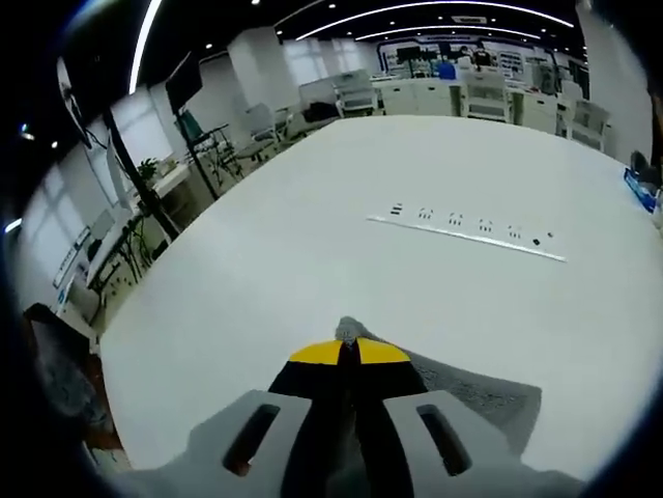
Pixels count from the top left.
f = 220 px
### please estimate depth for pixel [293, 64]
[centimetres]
Approximately 374.1 cm.

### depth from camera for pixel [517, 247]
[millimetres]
Approximately 206 mm.

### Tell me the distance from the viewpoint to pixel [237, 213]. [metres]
Approximately 0.444 m.

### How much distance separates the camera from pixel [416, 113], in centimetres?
Approximately 200.7 cm.

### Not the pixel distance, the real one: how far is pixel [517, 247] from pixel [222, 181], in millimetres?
Approximately 2483 mm.

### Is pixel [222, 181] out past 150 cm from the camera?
Yes.

